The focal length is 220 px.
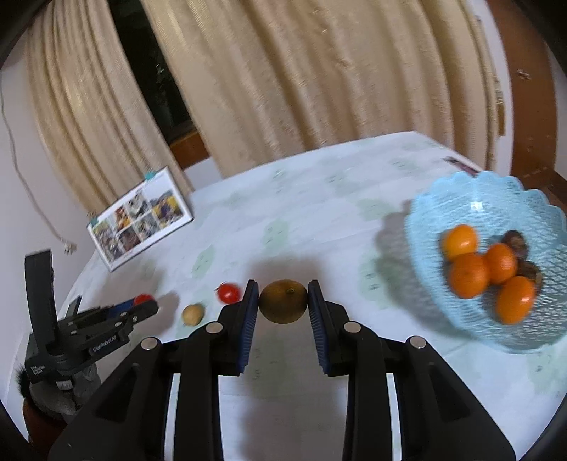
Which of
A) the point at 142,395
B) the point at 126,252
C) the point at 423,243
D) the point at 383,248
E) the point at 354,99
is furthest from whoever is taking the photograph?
the point at 354,99

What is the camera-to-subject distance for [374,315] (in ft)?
0.568

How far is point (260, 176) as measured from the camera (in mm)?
506

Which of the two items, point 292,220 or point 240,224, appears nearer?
point 292,220

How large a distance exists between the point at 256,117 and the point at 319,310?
0.634 m

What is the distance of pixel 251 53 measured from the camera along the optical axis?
53.0cm

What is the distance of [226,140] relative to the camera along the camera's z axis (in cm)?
69.9

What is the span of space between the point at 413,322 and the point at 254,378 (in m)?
0.148

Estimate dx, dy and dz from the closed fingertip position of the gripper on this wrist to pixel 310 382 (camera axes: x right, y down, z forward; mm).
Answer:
(23, 86, 16)

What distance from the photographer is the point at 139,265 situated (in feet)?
1.363

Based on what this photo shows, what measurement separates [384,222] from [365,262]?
0.071 meters

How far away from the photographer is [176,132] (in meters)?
0.811

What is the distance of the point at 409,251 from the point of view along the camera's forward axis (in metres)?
0.207

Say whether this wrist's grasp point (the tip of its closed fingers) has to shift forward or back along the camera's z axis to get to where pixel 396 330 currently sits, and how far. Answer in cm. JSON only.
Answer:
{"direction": "forward", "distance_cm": 2.4}

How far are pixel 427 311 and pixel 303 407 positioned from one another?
0.132 metres

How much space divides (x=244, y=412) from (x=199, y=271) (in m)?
0.226

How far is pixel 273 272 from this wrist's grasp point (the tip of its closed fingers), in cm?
13.5

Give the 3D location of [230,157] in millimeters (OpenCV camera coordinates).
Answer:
(-180, -264, 729)

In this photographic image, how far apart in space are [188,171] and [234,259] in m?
0.659

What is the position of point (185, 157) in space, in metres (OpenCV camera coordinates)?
(-0.382, -0.299, 0.777)

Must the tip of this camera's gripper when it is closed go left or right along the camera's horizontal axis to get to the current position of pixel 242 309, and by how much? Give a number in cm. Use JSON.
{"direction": "left", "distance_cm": 1.8}

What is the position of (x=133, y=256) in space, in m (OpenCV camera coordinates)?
(-0.376, 0.061, 0.463)

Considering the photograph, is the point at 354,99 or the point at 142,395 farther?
the point at 354,99

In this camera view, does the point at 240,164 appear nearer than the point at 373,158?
No

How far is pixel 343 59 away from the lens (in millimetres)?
468

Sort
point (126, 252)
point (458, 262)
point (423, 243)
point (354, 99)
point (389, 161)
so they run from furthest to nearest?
point (354, 99) > point (126, 252) > point (389, 161) > point (423, 243) > point (458, 262)

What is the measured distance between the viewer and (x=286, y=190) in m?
0.418
